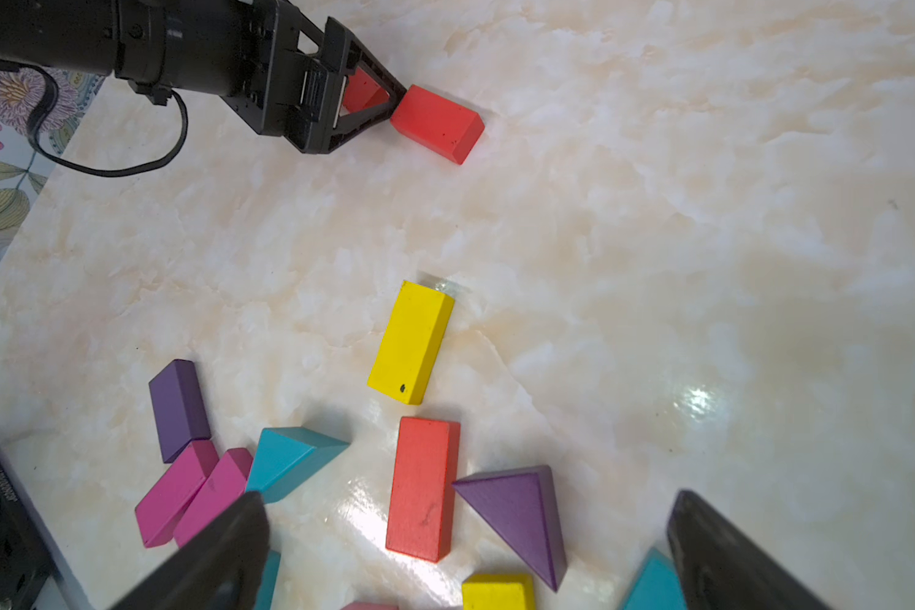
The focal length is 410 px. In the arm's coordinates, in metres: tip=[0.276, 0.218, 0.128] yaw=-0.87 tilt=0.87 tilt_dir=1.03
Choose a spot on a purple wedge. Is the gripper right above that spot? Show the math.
Purple wedge: pixel (519, 519)
Spot straight below the gripper: (547, 485)
Error right in the picture ≈ -0.011 m
Error up in the picture ≈ -0.013 m
Picture right, in the arm's axes = (cos(yaw), sin(yaw)) = (cos(-0.87), sin(-0.87)) = (0.645, -0.764)
Picture up, in the arm's axes = (-sin(yaw), cos(yaw)) = (0.764, 0.645)
Move = error right × picture right + error up × picture up = -0.011 × (0.645, -0.764) + (-0.013) × (0.764, 0.645) = (-0.017, 0.000) m
New position = tip + move = (0.276, 0.218) + (-0.017, 0.000) = (0.259, 0.218) m
Length of the move = √((-0.017)² + 0.000²) = 0.017 m
Lined up (within 0.02 m)? 0.017 < 0.02, so yes
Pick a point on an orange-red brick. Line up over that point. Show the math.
Orange-red brick: pixel (422, 486)
Spot straight below the gripper: (547, 485)
Error right in the picture ≈ -0.064 m
Error up in the picture ≈ -0.004 m
Picture right, in the arm's axes = (cos(yaw), sin(yaw)) = (cos(-0.87), sin(-0.87)) = (0.645, -0.764)
Picture up, in the arm's axes = (-sin(yaw), cos(yaw)) = (0.764, 0.645)
Move = error right × picture right + error up × picture up = -0.064 × (0.645, -0.764) + (-0.004) × (0.764, 0.645) = (-0.044, 0.046) m
New position = tip + move = (0.276, 0.218) + (-0.044, 0.046) = (0.232, 0.264) m
Length of the move = √((-0.044)² + 0.046²) = 0.064 m
Lined up to begin with (within 0.02 m)? 0.064 ≥ 0.02, so no
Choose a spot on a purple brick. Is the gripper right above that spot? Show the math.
Purple brick: pixel (179, 408)
Spot straight below the gripper: (547, 485)
Error right in the picture ≈ -0.253 m
Error up in the picture ≈ 0.035 m
Picture right, in the arm's axes = (cos(yaw), sin(yaw)) = (cos(-0.87), sin(-0.87)) = (0.645, -0.764)
Picture up, in the arm's axes = (-sin(yaw), cos(yaw)) = (0.764, 0.645)
Move = error right × picture right + error up × picture up = -0.253 × (0.645, -0.764) + 0.035 × (0.764, 0.645) = (-0.136, 0.216) m
New position = tip + move = (0.276, 0.218) + (-0.136, 0.216) = (0.140, 0.434) m
Length of the move = √((-0.136)² + 0.216²) = 0.255 m
Lined up (within 0.02 m)? 0.255 ≥ 0.02, so no
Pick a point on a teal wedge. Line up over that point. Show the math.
Teal wedge: pixel (290, 458)
Spot straight below the gripper: (547, 485)
Error right in the picture ≈ -0.140 m
Error up in the picture ≈ 0.008 m
Picture right, in the arm's axes = (cos(yaw), sin(yaw)) = (cos(-0.87), sin(-0.87)) = (0.645, -0.764)
Picture up, in the arm's axes = (-sin(yaw), cos(yaw)) = (0.764, 0.645)
Move = error right × picture right + error up × picture up = -0.140 × (0.645, -0.764) + 0.008 × (0.764, 0.645) = (-0.084, 0.112) m
New position = tip + move = (0.276, 0.218) + (-0.084, 0.112) = (0.192, 0.330) m
Length of the move = √((-0.084)² + 0.112²) = 0.140 m
Lined up to begin with (within 0.02 m)? 0.140 ≥ 0.02, so no
